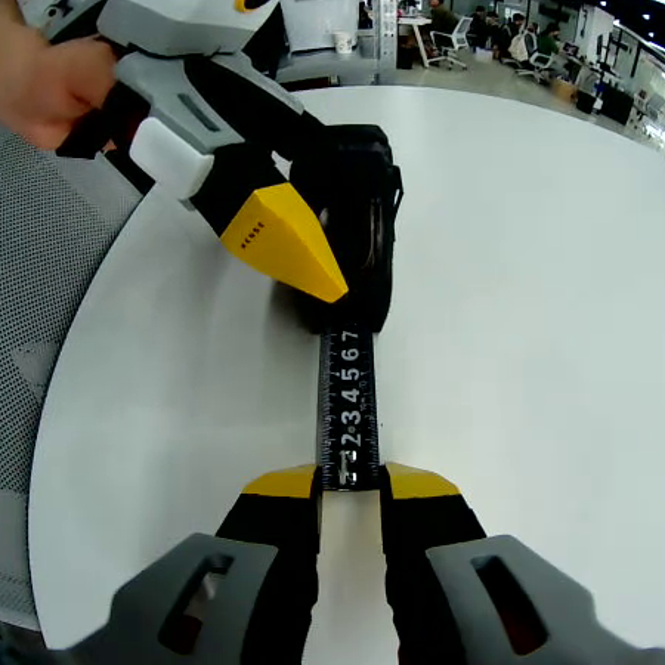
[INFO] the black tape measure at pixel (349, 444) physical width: 2.4 cm.
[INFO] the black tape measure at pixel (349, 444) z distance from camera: 11.8 cm.
